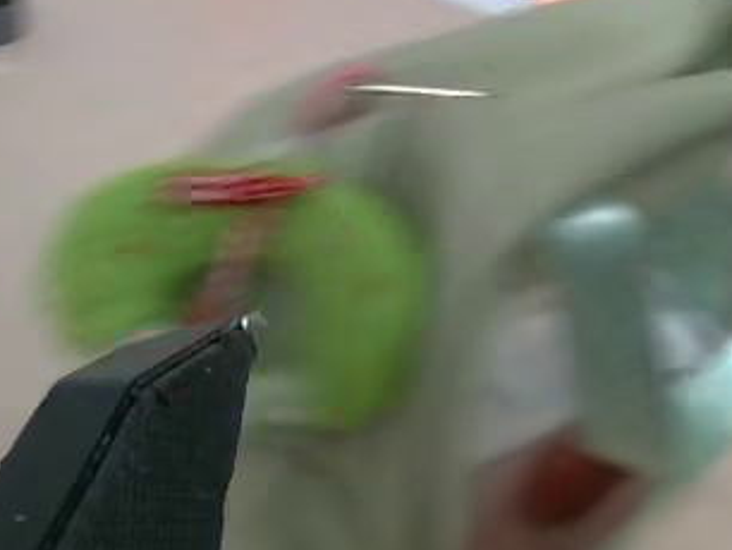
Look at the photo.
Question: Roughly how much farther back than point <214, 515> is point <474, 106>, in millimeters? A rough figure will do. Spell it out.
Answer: one hundred fifteen millimetres

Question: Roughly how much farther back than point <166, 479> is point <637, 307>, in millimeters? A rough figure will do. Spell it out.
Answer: one hundred eighteen millimetres

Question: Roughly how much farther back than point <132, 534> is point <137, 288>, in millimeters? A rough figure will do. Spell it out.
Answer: one hundred twenty-seven millimetres

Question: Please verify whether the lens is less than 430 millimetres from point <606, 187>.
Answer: yes

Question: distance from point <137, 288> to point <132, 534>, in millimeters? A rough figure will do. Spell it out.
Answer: one hundred thirty-one millimetres

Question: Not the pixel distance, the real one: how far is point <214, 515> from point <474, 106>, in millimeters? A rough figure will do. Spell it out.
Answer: one hundred thirty-four millimetres

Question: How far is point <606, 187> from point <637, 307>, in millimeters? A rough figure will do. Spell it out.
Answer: twenty-seven millimetres

